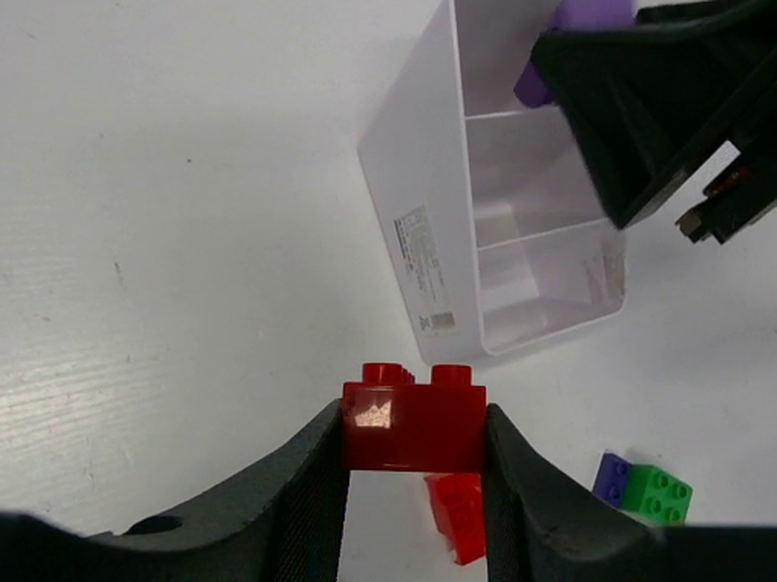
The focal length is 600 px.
Q1. Would a ruler show the red lego seen at x=402, y=425 as wider than 3cm? Write 1 for yes and 0 for no.
A1. 0

Q2. What does the red lego seen at x=402, y=425 measure lengthwise (cm)? No need to be exact. Reply in plain English.
A2. Measured along its longest side, the red lego seen at x=402, y=425 is about 3cm.

Q3. Distance from the green brick seen at x=658, y=496 to the red lego seen at x=402, y=425 (cm)? No need to be exact. Reply in plain English.
A3. The distance separating the red lego seen at x=402, y=425 and the green brick seen at x=658, y=496 is roughly 29cm.

